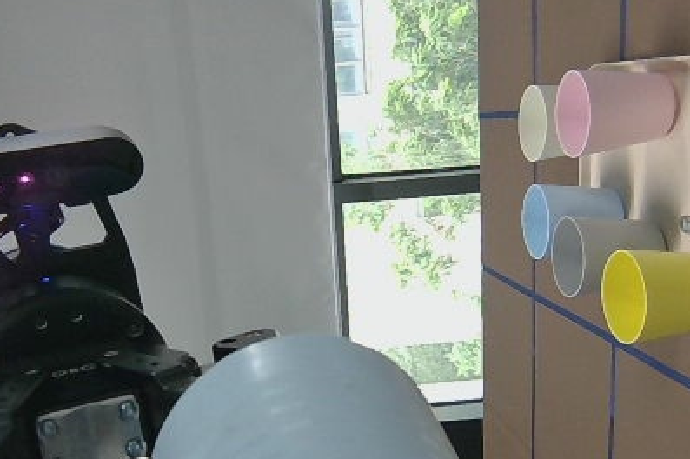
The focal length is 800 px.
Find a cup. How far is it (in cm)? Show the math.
Pixel: (657, 294)
Edge pixels: (670, 252), (670, 334)
Size in the image = 334 - 252 = 82 px
Physical size ≈ 6.4 cm
Distance from the camera = focal length * physical size / size in the image = 800 * 6.4 / 82 = 62.4 cm
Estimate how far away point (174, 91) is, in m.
1.70
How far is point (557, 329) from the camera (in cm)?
104.0
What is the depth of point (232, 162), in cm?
175.7
